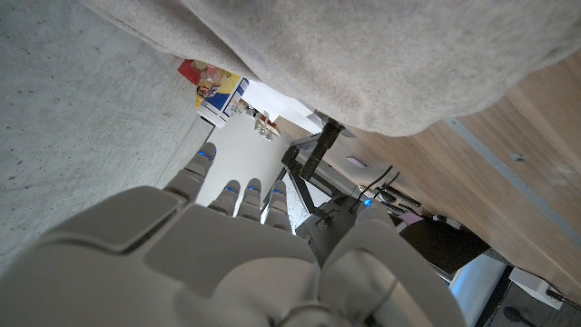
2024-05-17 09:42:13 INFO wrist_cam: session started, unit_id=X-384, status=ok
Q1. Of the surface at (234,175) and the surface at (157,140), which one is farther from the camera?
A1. the surface at (234,175)

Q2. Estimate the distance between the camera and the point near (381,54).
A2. 0.14 metres

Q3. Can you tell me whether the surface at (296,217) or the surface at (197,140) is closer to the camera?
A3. the surface at (197,140)

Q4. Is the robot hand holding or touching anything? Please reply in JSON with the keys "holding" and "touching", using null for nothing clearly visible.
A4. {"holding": null, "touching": null}

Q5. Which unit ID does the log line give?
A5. The unit ID in the log line is X-384.

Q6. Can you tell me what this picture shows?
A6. A pale robotic hand reaches into a tilted view of a room, with soft beige-grey fabric hanging across the top, a wood-look surface to the right and a cluttered area in the background.

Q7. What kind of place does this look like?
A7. An indoor room with concrete-like and wood-look surfaces

